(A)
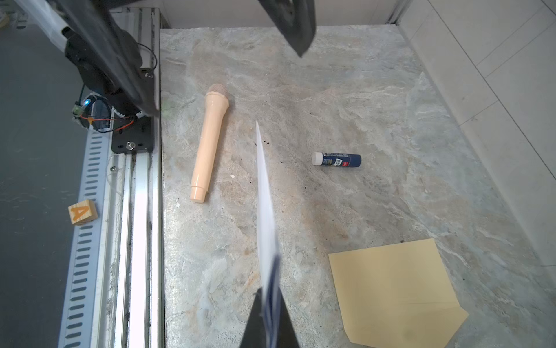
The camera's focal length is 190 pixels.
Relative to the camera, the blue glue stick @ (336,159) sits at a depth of 40 centimetres.
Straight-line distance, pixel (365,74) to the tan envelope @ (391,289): 49 centimetres.
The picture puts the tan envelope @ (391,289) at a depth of 34 centimetres.
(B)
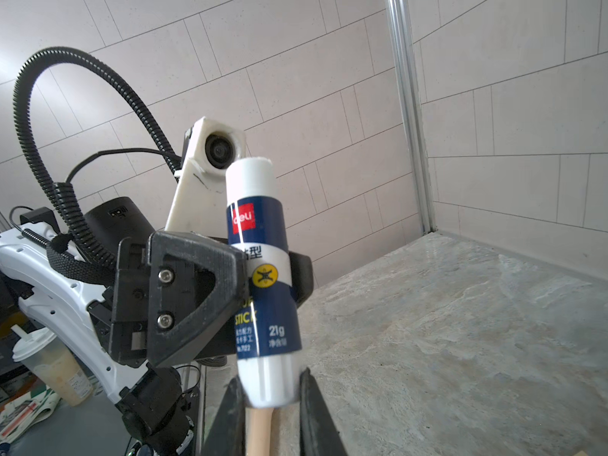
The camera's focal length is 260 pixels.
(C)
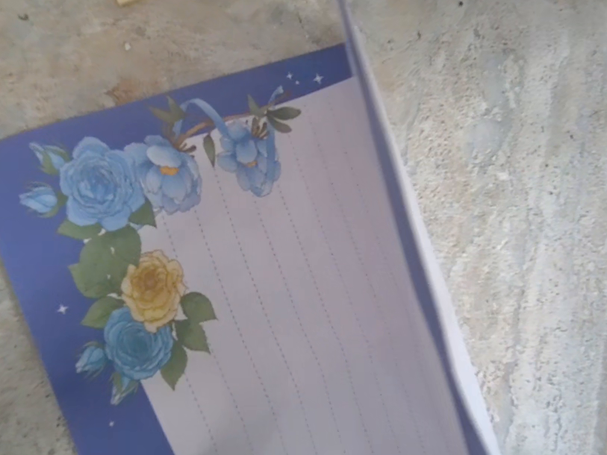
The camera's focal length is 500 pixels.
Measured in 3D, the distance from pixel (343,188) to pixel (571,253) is 11 centimetres.
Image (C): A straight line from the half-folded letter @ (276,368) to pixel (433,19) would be 13 centimetres long.
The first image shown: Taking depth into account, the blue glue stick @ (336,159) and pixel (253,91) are 25 centimetres apart.
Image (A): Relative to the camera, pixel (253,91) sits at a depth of 46 centimetres.
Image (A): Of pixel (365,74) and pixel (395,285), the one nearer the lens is pixel (395,285).
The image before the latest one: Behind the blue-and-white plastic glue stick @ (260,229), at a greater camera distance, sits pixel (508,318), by 37 centimetres.
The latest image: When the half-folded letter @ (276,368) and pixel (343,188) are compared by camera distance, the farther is pixel (343,188).
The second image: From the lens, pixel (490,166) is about 63 centimetres away.
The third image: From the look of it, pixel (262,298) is 14 centimetres from the camera.
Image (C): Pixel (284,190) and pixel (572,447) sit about 15 centimetres from each other.
